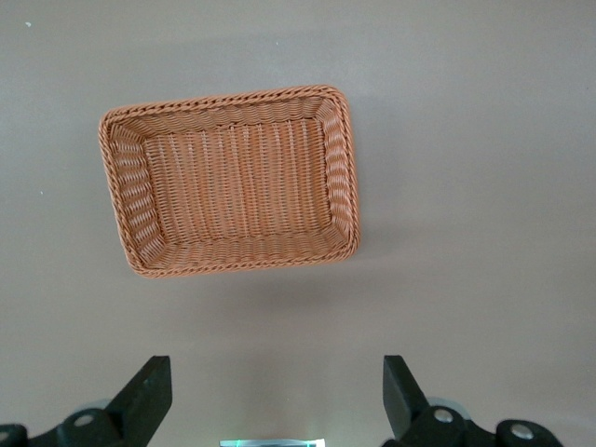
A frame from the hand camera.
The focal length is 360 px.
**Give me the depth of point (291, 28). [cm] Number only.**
51.3

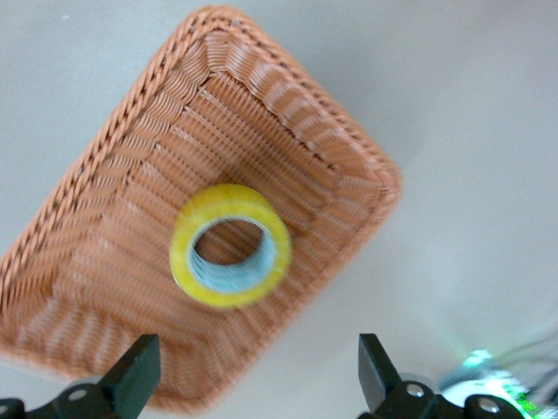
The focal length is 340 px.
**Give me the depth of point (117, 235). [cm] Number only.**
32.8

